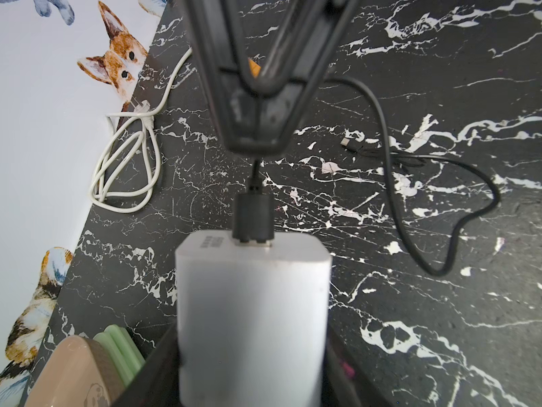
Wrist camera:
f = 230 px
The estimated depth of the spot at (387, 209) from the camera is 9.2 inches.
The spot at (166, 278) lies at roughly 12.2 inches from the camera.
The picture puts the spot at (236, 180) at a depth of 12.1 inches.
From where the picture was taken, the spot at (48, 228) is about 15.4 inches away.
The spot at (48, 228) and the spot at (104, 222) are 4.5 inches apart.
